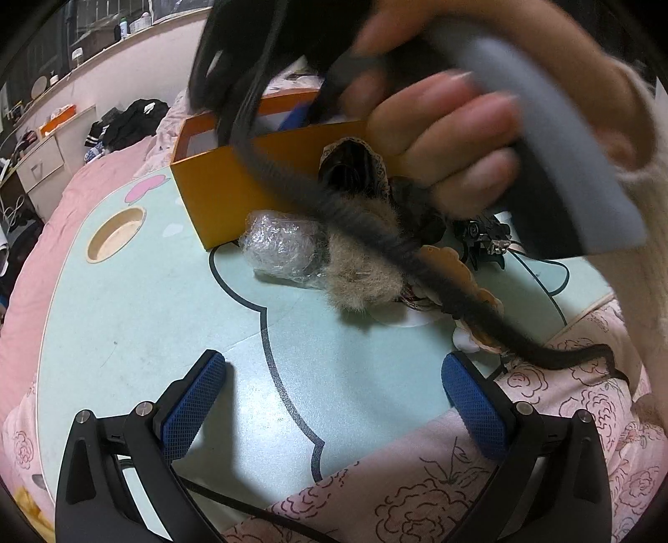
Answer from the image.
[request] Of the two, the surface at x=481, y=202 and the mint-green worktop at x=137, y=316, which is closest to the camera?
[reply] The surface at x=481, y=202
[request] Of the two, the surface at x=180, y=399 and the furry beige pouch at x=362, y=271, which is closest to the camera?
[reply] The surface at x=180, y=399
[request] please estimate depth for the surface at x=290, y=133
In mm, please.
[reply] 127 mm
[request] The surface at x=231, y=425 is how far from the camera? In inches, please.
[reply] 3.7 in
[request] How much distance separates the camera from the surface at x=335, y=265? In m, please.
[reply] 0.116 m
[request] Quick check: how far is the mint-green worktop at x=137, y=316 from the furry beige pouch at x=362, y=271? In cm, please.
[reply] 13.8 cm
